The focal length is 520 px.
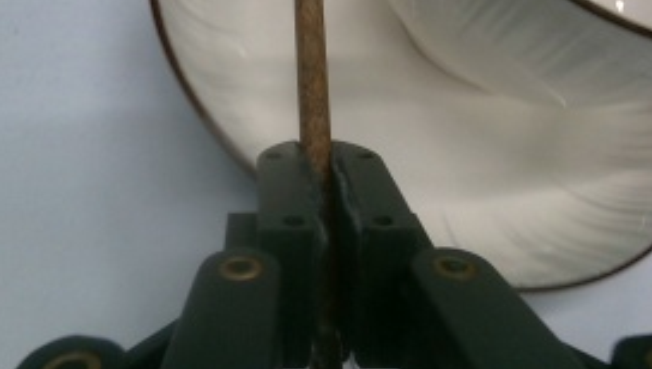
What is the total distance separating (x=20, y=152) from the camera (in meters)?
0.132

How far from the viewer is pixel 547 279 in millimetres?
137

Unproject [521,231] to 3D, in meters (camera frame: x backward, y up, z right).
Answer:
(-0.160, -0.013, 0.056)

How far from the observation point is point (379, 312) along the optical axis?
3.16 inches

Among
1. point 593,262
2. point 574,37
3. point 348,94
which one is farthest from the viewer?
point 348,94

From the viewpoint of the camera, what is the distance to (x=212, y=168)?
0.149 meters

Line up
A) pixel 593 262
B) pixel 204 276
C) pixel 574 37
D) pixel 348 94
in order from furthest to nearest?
pixel 348 94, pixel 593 262, pixel 574 37, pixel 204 276

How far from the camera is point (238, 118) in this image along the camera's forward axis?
14.3 cm

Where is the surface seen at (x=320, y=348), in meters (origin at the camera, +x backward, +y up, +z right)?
(-0.089, -0.027, -0.001)

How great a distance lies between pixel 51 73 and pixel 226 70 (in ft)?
0.170

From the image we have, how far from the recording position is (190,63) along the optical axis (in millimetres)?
132

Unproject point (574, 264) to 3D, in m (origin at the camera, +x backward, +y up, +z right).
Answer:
(-0.144, -0.020, 0.063)

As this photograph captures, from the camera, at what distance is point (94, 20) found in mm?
154

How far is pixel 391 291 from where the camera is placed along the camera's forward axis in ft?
0.260

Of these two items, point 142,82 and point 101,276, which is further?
point 142,82

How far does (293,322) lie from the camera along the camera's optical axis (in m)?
0.077

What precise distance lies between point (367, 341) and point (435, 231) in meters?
0.078

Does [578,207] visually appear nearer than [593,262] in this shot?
No

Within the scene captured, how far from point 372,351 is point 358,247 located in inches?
0.66

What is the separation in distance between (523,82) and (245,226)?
0.090 meters

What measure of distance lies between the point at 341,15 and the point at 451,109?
0.158 ft

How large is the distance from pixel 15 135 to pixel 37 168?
0.039 ft

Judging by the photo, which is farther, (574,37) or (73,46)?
(73,46)
